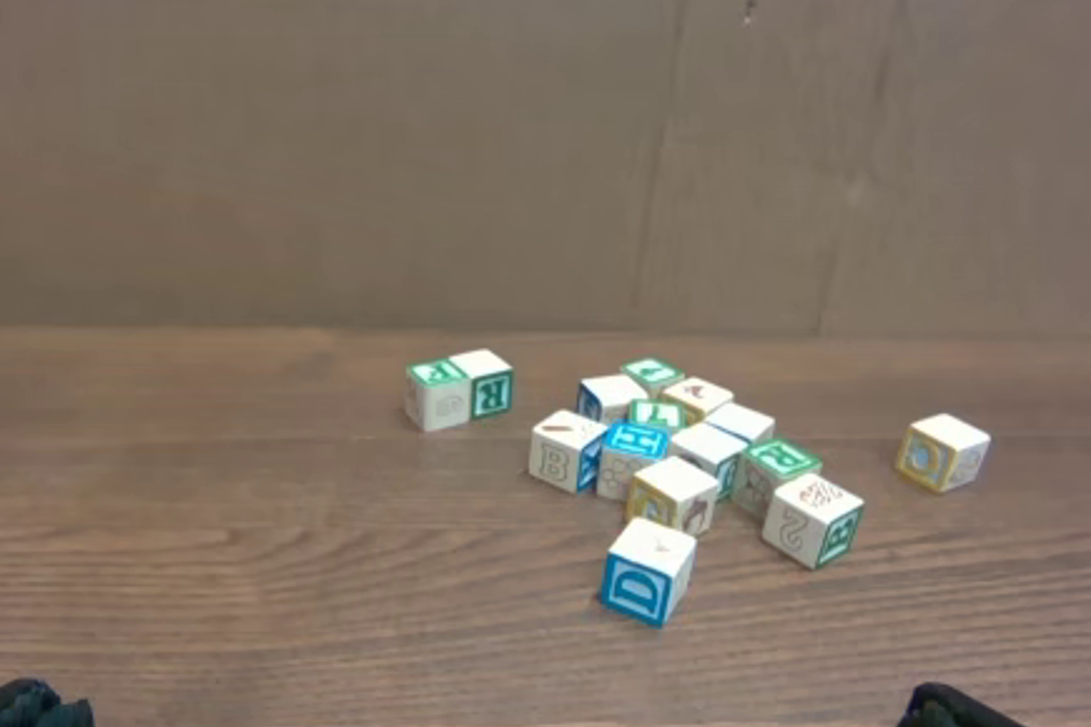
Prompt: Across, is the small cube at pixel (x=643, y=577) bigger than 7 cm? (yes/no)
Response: no

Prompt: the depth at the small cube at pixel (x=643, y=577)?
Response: approx. 34.2 cm

